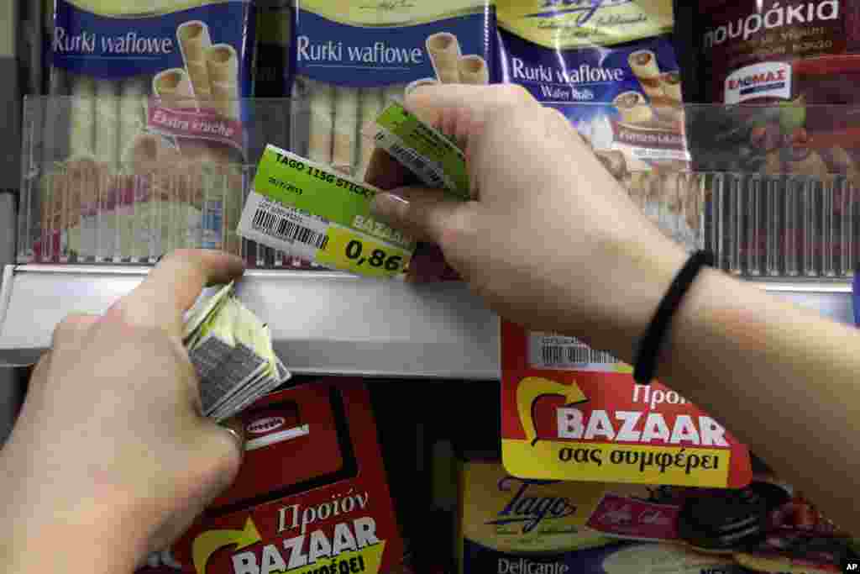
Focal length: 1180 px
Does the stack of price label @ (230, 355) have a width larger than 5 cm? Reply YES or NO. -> NO
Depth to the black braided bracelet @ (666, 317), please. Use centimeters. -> around 45.6 cm
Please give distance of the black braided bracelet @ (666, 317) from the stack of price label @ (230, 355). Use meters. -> around 0.179 m
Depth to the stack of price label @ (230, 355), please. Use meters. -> around 0.492 m
